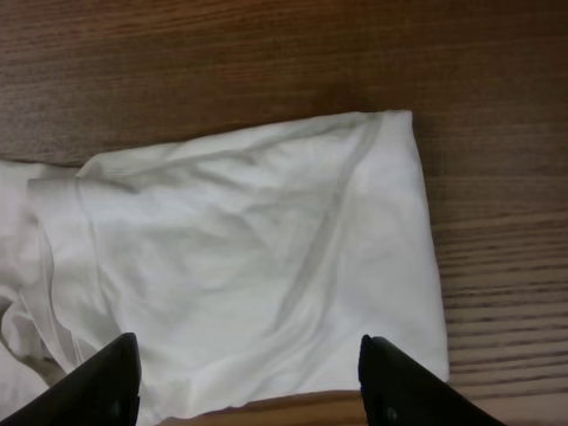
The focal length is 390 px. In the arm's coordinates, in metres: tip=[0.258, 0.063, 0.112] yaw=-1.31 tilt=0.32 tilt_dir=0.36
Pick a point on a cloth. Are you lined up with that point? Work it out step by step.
Cloth: at (233, 244)
Going straight down, the gripper lands at: (266, 254)
Error right in the picture ≈ -0.017 m
Error up in the picture ≈ 0.005 m
Picture right, in the arm's axes = (cos(yaw), sin(yaw)) = (cos(-1.31), sin(-1.31)) = (0.258, -0.966)
Picture up, in the arm's axes = (-sin(yaw), cos(yaw)) = (0.966, 0.258)
Move = error right × picture right + error up × picture up = -0.017 × (0.258, -0.966) + 0.005 × (0.966, 0.258) = (0.000, 0.018) m
New position = tip + move = (0.258, 0.063) + (0.000, 0.018) = (0.258, 0.081) m
Length of the move = √(0.000² + 0.018²) = 0.018 m
Lined up (within 0.02 m)? 0.018 < 0.02, so yes
